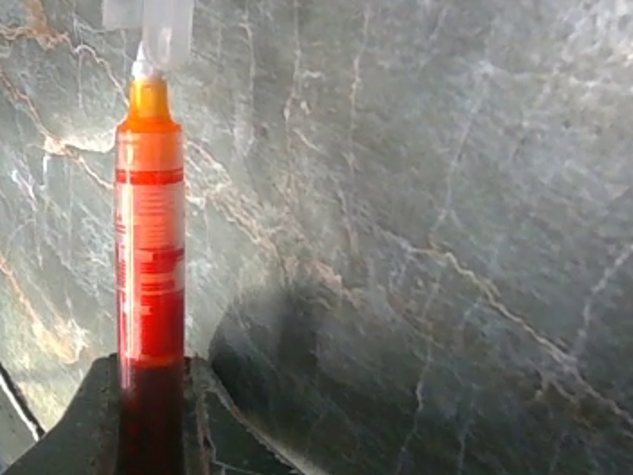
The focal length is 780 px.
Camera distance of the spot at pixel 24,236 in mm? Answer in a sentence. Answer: Measured from the camera, the spot at pixel 24,236 is 196 mm away.
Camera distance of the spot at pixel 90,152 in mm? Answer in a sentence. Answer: Measured from the camera, the spot at pixel 90,152 is 154 mm away.
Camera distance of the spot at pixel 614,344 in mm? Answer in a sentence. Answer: Measured from the camera, the spot at pixel 614,344 is 86 mm away.
